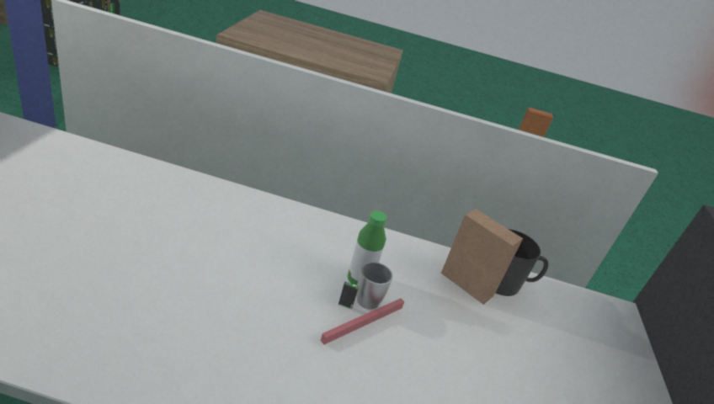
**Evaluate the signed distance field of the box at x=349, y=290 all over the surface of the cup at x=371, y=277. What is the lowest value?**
0.7 centimetres

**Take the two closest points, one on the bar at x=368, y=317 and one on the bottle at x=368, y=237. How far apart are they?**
6.4 centimetres

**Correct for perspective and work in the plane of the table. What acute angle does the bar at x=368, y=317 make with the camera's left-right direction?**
38°

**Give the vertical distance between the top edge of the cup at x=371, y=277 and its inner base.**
6.7 centimetres

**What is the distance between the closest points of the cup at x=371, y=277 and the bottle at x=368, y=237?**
0.5 centimetres

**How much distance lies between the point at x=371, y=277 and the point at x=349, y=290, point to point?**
6.7 centimetres

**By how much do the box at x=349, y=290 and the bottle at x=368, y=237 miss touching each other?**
5.5 centimetres

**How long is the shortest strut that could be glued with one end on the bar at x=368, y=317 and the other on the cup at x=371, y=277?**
0.8 centimetres

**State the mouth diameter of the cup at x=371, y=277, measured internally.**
5.4 centimetres

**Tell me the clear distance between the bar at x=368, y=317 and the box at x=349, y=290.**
3.1 centimetres

